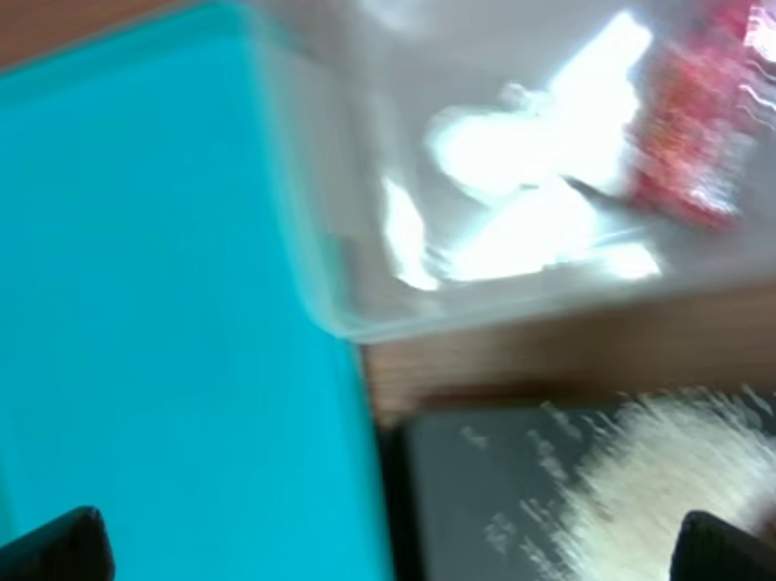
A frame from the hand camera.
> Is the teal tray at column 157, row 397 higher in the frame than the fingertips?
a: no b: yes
b
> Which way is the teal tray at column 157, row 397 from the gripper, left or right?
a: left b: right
a
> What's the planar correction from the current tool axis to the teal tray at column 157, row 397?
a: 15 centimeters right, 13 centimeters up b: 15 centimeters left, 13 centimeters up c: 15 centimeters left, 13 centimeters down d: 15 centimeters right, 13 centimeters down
c
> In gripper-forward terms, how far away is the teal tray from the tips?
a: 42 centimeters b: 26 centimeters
b
